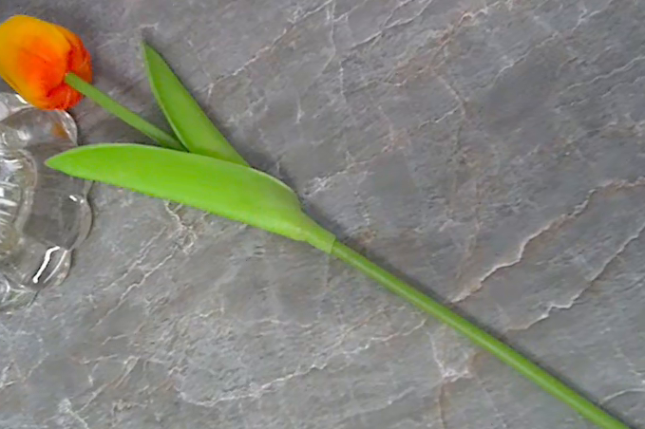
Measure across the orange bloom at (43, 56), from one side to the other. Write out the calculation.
Real size ≈ 3.1 cm
Edge pixels: (13, 88), (69, 31)
Size in pixels = √((69 − 13)² + (88 − 31)²) = 80 px
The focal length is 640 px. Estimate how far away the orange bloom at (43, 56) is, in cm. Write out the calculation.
Distance from the camera = focal length × real size / size in pixels = 640 × 3.1 / 80 = 24.8 cm
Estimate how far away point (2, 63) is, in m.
0.258
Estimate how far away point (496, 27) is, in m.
0.238
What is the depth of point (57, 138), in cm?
27.1
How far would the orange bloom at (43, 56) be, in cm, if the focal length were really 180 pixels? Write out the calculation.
Distance from the camera = focal length × real size / size in pixels = 180 × 3.1 / 80 = 7.0 cm
